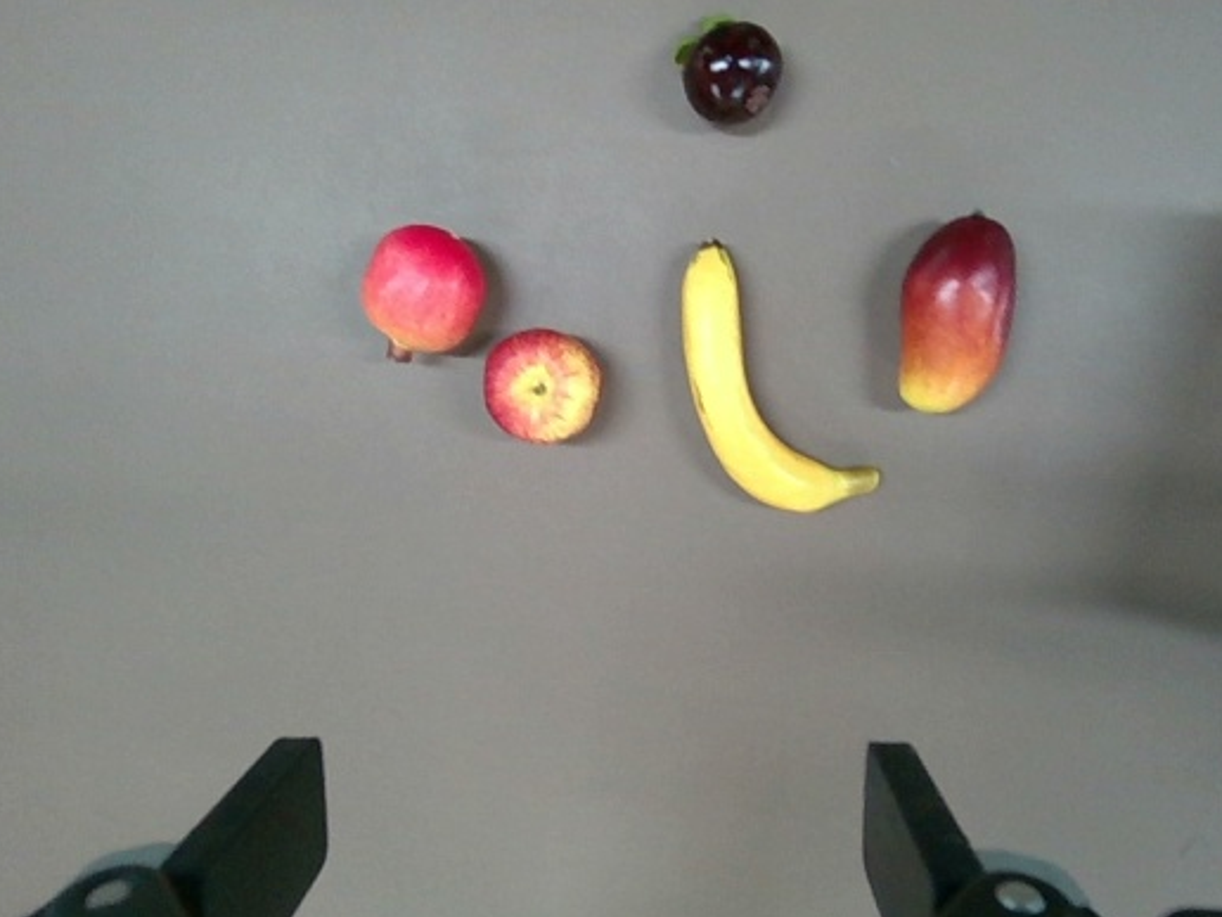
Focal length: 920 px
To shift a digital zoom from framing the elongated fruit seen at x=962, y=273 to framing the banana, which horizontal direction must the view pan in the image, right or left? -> left
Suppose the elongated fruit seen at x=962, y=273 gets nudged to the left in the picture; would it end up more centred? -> yes
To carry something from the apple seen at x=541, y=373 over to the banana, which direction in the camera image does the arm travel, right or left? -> right
